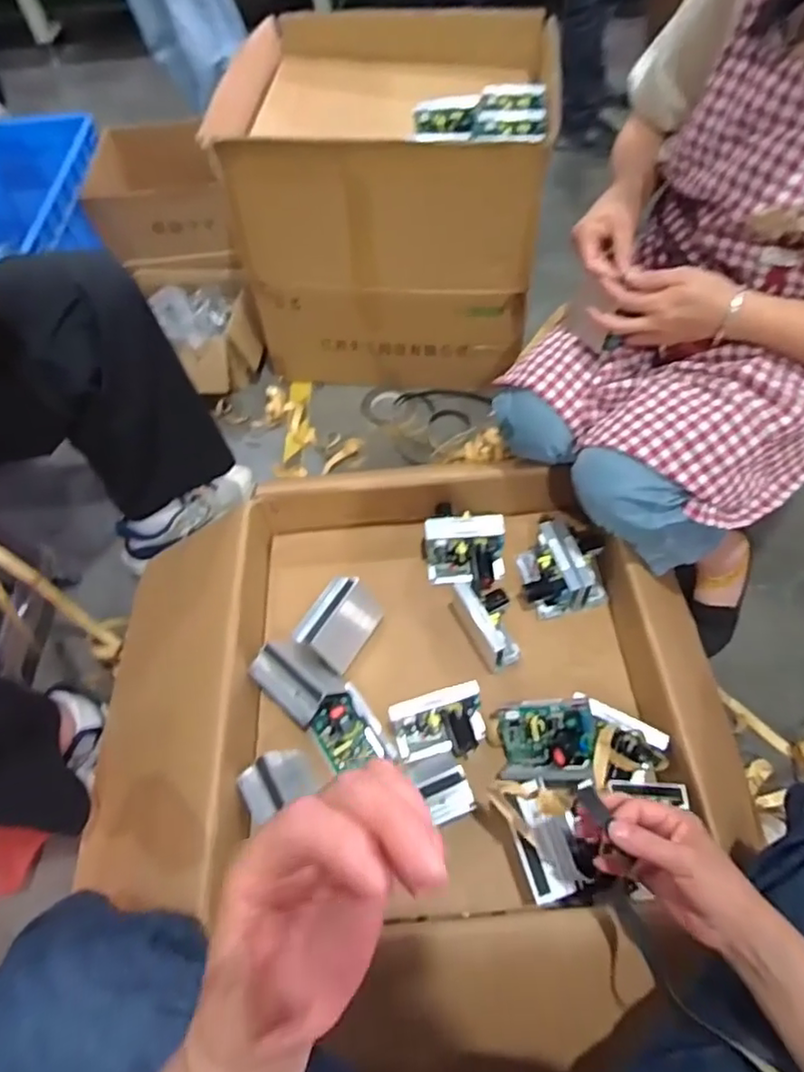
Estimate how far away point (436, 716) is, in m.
0.726
